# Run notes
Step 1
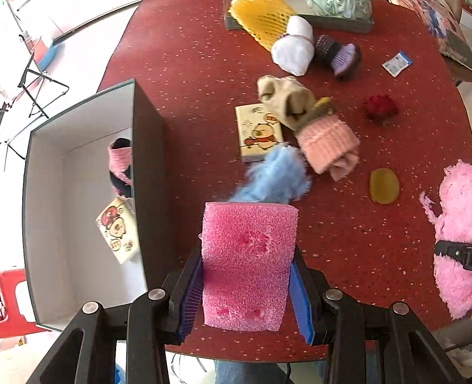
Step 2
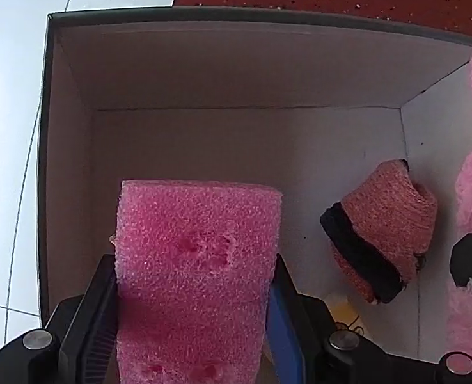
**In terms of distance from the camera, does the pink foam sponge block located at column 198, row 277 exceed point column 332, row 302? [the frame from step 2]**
No

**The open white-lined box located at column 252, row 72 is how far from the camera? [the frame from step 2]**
166 mm

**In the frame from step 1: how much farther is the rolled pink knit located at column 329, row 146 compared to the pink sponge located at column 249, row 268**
99 mm

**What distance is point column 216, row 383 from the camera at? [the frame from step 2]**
110 mm

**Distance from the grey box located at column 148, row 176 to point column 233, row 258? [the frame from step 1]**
150 mm

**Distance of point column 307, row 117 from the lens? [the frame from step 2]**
215 mm

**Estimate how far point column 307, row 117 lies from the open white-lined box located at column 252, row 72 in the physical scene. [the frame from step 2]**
60 mm

